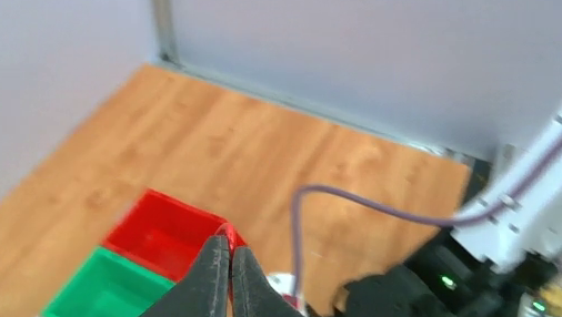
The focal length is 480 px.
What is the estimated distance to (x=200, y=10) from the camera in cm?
100.9

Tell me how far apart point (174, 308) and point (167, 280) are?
0.559 metres

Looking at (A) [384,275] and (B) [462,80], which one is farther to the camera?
(B) [462,80]

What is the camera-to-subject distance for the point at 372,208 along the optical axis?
81.2cm

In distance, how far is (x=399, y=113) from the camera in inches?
38.56

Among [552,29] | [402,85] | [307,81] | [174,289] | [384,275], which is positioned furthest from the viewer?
[307,81]

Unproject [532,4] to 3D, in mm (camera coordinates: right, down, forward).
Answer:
(366, -224, 756)

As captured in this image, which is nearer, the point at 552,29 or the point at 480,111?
the point at 552,29

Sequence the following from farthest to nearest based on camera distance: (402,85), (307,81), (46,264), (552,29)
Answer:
(307,81), (402,85), (552,29), (46,264)

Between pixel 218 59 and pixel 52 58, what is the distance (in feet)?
1.230

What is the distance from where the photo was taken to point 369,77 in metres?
0.954

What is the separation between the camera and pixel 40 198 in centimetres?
79.5

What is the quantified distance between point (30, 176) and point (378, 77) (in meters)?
0.672

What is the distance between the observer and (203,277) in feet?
0.347

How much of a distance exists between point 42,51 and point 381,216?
63.0 centimetres

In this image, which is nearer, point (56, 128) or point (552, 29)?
point (552, 29)

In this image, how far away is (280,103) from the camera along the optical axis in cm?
102.9

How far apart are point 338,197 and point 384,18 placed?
319 mm

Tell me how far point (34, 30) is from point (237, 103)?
0.397 meters

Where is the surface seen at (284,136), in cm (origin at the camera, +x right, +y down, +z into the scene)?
(0.4, -4.0, 92.2)

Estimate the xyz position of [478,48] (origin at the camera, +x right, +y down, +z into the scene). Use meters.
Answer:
(0.319, -0.179, 0.830)

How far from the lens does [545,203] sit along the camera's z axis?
425 millimetres

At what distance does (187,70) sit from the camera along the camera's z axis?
110.0 cm
